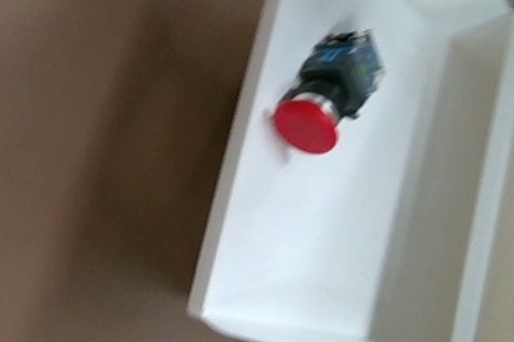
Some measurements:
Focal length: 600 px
How wide is the red-capped button, for grasping purposes?
3.6 centimetres.
distance camera the red-capped button
33.1 centimetres.
